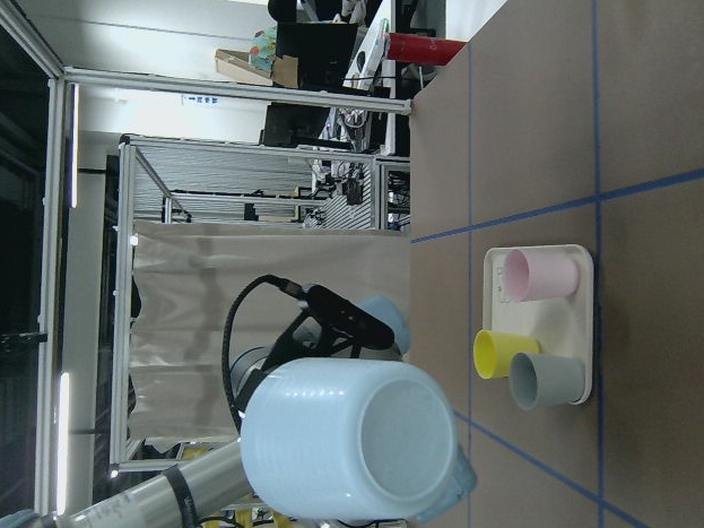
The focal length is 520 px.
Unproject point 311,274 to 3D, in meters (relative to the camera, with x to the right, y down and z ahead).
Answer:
(-0.154, 0.039, 1.985)

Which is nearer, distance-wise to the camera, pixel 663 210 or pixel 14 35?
pixel 663 210

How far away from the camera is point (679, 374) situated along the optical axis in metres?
0.556

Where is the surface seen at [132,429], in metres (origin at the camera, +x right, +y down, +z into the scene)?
(-0.793, 0.598, 1.904)

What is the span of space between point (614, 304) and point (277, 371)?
1.640 feet

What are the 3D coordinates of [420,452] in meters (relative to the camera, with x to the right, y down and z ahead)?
(0.036, 0.100, 0.277)

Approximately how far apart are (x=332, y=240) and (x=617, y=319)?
4.612ft

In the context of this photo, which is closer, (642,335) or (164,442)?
(642,335)

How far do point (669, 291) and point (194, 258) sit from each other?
1.631 m

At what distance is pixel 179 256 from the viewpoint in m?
1.901

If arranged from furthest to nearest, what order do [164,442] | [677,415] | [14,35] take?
[164,442] > [14,35] > [677,415]

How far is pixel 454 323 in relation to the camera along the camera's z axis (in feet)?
3.780

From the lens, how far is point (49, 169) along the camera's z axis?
4.157 ft

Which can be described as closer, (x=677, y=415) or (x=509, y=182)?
(x=677, y=415)

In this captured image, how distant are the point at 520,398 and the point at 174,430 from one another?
1.563m

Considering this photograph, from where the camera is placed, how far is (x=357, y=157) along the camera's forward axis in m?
2.110

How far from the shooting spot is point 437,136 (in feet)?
4.189

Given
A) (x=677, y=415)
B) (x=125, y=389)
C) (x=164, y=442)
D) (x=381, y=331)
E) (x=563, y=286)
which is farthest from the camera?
(x=164, y=442)

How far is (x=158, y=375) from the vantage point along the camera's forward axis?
1.897 m

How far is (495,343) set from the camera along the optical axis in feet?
2.591

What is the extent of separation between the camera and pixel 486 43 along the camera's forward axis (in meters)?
1.025

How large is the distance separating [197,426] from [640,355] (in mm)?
1690

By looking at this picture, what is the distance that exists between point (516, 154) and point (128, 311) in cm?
147.5
